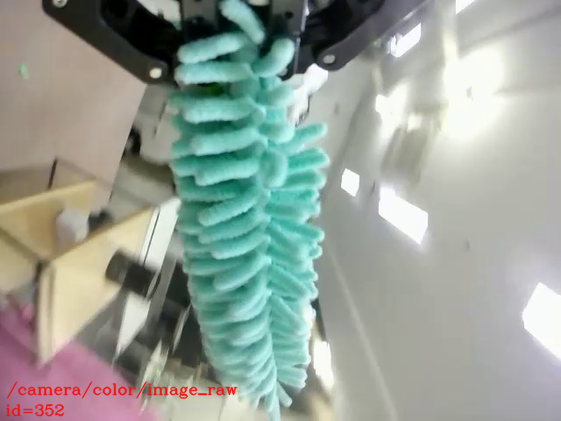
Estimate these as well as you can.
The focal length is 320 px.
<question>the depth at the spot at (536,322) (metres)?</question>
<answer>Approximately 1.04 meters</answer>
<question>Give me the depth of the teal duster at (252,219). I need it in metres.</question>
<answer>Approximately 0.11 meters</answer>
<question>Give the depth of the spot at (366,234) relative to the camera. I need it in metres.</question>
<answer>Approximately 2.75 meters</answer>
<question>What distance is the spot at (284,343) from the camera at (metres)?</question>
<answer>Approximately 0.13 meters</answer>
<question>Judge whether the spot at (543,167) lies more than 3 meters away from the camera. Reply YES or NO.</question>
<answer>NO</answer>
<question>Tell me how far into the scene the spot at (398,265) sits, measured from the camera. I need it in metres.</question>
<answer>Approximately 2.21 meters</answer>
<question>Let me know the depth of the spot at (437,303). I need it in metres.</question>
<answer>Approximately 1.72 meters</answer>
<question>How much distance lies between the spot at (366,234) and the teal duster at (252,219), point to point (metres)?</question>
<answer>Approximately 2.75 meters</answer>
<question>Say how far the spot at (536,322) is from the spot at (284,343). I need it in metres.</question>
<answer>Approximately 1.52 meters</answer>
